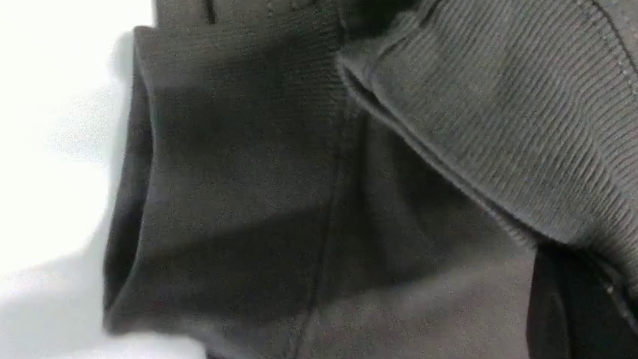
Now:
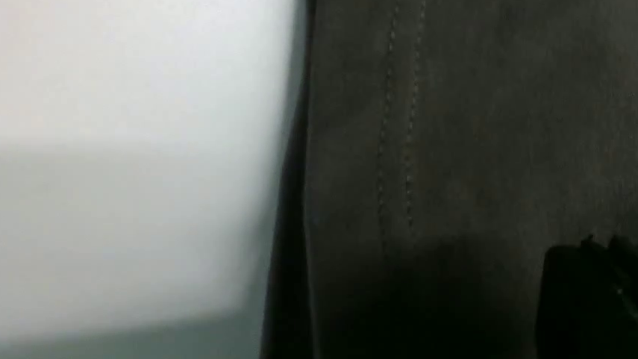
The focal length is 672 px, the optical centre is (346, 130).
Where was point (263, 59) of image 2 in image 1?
[112, 85]
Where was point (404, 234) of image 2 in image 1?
[253, 209]
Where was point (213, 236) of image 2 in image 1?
[105, 227]
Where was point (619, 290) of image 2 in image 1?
on the gripper
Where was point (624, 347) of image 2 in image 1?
on the gripper
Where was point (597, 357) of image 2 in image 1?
on the gripper
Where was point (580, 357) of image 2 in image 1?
on the gripper
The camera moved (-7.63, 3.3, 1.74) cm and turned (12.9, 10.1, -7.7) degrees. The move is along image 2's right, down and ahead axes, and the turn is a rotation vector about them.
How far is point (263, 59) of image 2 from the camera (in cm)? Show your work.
Same point in image 1: (112, 85)
Lens distortion: small
With the camera's turn undone = (112, 85) rotated by (-12.9, -10.1, 7.7) degrees = (-34, 197)
Parallax in x = -34 - 263 = -297 px
Pixels from centre = -34 - 346 = -380 px
Depth = (focal length * move right - pixels from centre * move ahead) / parallax = (672 * (-7.63) - (-380) * 1.74) / (-297) = (-5127.36 - (-661.2)) / (-297) = -4466.16 / (-297) = 15.0 cm
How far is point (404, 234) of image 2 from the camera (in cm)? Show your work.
Same point in image 1: (253, 209)
Lens distortion: small
With the camera's turn undone = (253, 209) rotated by (-12.9, -10.1, 7.7) degrees = (97, 353)
Parallax in x = 97 - 404 = -307 px
Pixels from centre = 97 - 346 = -249 px
Depth = (focal length * move right - pixels from centre * move ahead) / parallax = (672 * (-7.63) - (-249) * 1.74) / (-307) = (-5127.36 - (-433.26)) / (-307) = -4694.1 / (-307) = 15.3 cm
